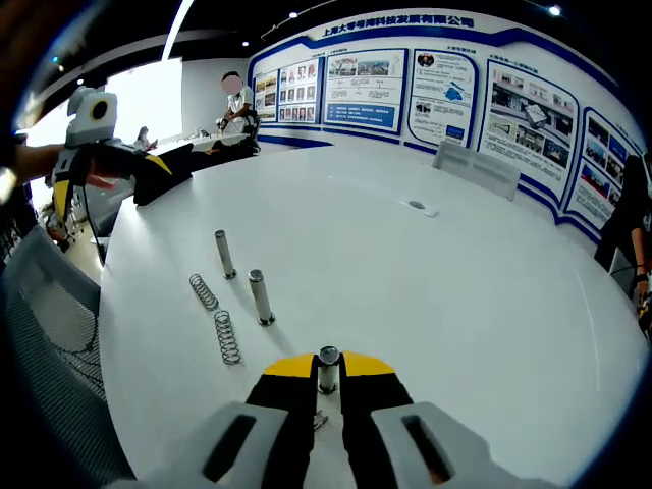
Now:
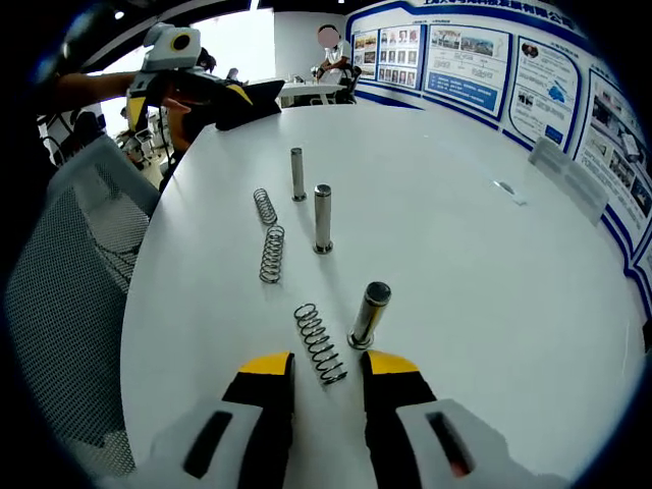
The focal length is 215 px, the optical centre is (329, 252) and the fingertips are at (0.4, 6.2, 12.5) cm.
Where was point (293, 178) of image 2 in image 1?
[221, 258]
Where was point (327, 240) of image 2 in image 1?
[269, 313]
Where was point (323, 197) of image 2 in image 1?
[257, 282]
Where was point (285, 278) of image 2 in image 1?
[244, 356]
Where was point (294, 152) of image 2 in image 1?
[218, 235]
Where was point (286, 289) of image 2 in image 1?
[248, 366]
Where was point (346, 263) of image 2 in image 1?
[291, 328]
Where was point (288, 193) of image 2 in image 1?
[219, 271]
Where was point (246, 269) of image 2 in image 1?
[204, 355]
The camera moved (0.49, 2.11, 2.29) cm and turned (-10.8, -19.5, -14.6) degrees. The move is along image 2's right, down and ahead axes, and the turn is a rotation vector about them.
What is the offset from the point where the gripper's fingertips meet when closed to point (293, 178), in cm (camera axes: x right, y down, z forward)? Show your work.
Same point in image 1: (221, 258)
Lens distortion: too large to triangulate
Depth by eye ≈ 21.4 cm
Right of the camera ≈ -3.8 cm
Down from the camera ≈ -7.7 cm
Offset = (right, down, depth) - fingertips = (-3.8, -7.7, 21.4) - (0.4, 6.2, 12.5) = (-4.2, -13.9, 8.9) cm
Between the fingers? no
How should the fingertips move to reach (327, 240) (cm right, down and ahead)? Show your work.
Same point in image 1: (269, 313)
Lens distortion: too large to triangulate
Depth by eye ≈ 17.2 cm
Right of the camera = (x - centre x) · depth / focal length = (327 - 329) · 17.2 / 215 = -0.2 cm
Down from the camera = (y - centre y) · depth / focal length = (240 - 252) · 17.2 / 215 = -1.0 cm
Offset = (right, down, depth) - fingertips = (-0.2, -1.0, 17.2) - (0.4, 6.2, 12.5) = (-0.6, -7.2, 4.7) cm
Between the fingers? no
